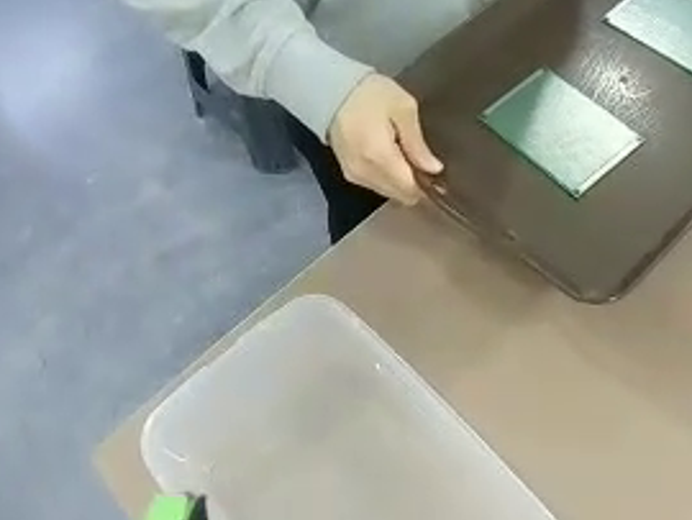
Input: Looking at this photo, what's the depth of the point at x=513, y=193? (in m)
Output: Roughly 0.718 metres.
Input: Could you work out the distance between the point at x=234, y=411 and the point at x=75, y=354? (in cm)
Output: Best guess: 116.7 centimetres.
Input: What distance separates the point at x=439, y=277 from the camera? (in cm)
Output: Around 85.2 centimetres.
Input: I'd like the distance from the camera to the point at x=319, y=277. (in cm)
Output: It's about 87.4 centimetres away.
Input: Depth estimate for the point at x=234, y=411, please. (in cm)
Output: Looks like 79.0 centimetres.
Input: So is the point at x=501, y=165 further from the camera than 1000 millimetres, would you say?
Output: No
